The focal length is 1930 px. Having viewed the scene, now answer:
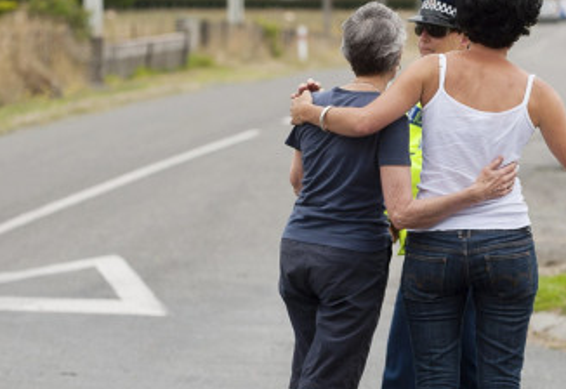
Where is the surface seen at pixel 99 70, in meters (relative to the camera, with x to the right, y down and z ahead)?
(-3.48, -2.36, 36.87)

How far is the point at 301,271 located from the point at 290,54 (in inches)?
2083

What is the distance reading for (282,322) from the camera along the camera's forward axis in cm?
1185

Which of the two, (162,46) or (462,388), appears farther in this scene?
(162,46)

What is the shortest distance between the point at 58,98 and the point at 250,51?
75.2ft

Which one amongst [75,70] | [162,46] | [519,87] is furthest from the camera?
[162,46]

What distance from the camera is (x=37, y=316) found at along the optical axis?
11.9 meters

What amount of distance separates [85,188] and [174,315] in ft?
22.8

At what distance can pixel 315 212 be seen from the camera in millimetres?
6228

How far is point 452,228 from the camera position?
6008 mm

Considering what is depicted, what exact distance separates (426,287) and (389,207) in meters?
0.28

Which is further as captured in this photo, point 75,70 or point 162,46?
point 162,46

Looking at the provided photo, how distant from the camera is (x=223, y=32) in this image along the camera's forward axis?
53.7 metres

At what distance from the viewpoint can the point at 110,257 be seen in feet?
47.7

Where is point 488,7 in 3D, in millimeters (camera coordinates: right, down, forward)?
(642, -583, 6007)

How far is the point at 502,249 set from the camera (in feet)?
19.7

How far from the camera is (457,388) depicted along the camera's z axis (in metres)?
6.17

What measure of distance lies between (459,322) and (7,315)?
20.4 ft

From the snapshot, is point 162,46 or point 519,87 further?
point 162,46

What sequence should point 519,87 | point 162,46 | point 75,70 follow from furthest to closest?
1. point 162,46
2. point 75,70
3. point 519,87

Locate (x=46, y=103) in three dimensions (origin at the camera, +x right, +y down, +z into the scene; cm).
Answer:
(-375, -144, 3074)

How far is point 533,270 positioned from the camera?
6061 millimetres

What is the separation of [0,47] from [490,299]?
2592 centimetres
